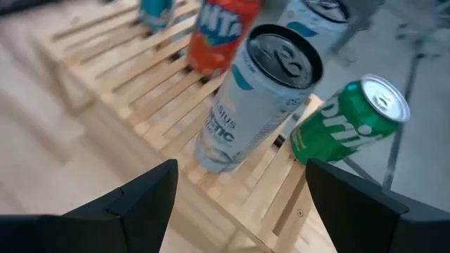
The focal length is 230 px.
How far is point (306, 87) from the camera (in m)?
0.14
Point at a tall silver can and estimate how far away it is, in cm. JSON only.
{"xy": [250, 98], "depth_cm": 15.4}
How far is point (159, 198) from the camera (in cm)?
8.3
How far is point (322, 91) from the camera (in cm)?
183.6
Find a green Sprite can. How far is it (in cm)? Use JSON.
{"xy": [349, 123], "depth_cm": 22.2}
